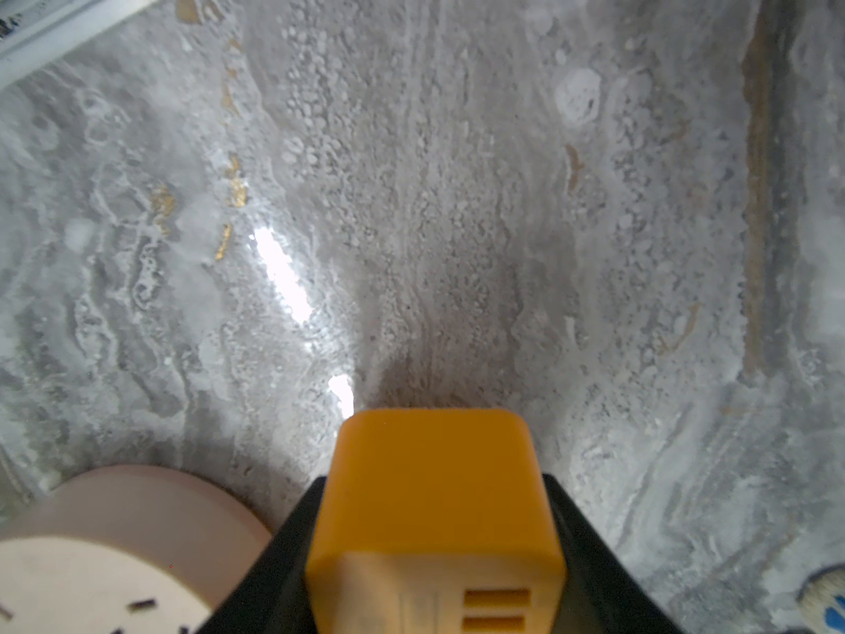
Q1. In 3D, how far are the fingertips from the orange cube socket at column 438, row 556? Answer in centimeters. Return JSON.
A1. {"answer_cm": 3.4}

